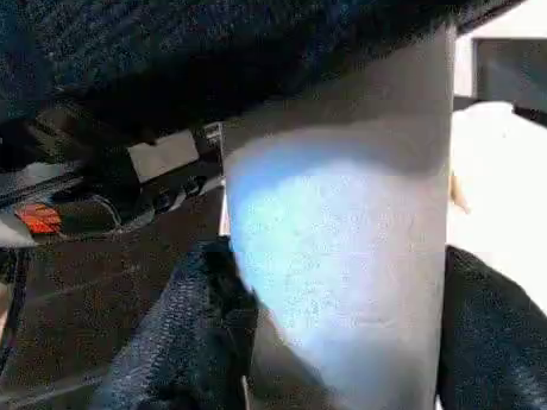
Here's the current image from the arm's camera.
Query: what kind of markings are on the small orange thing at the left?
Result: dark lines
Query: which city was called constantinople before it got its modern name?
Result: istanbul, in turkey, used to be called constantinople.
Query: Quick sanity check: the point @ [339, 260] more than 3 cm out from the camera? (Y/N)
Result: Y
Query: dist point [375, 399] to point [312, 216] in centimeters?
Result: 3.5
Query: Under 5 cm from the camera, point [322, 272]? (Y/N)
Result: N
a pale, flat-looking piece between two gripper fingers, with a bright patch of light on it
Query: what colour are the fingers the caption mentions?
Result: black
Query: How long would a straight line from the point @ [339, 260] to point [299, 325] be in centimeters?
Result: 1.4
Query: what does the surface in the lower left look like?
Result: dark brown, with faint lines
